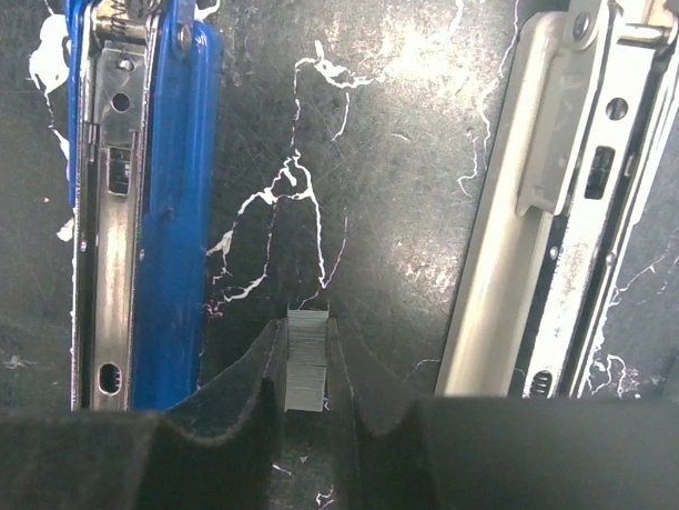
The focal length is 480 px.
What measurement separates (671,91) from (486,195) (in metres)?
0.047

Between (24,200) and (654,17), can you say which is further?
(24,200)

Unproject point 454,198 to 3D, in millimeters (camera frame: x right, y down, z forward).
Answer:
(33, -16, 142)

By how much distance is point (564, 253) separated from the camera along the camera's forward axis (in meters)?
0.119

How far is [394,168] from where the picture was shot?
0.454 feet

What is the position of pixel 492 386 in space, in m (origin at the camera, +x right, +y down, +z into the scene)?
(0.045, 0.039, 0.143)

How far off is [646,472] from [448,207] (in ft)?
0.351

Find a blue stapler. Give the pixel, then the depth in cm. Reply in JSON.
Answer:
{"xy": [166, 212], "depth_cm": 12.2}

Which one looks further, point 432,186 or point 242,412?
point 432,186

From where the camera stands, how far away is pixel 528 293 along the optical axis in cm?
12.9

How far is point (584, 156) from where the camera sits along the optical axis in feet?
0.371

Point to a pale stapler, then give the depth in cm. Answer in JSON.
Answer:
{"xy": [531, 236], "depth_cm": 12.9}

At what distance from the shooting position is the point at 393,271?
148mm

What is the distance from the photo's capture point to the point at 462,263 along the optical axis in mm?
148

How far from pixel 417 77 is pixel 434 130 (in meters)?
0.015

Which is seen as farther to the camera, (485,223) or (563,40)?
(485,223)

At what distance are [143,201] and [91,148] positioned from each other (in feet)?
0.054

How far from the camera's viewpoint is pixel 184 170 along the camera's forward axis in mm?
126

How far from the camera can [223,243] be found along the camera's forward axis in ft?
0.470
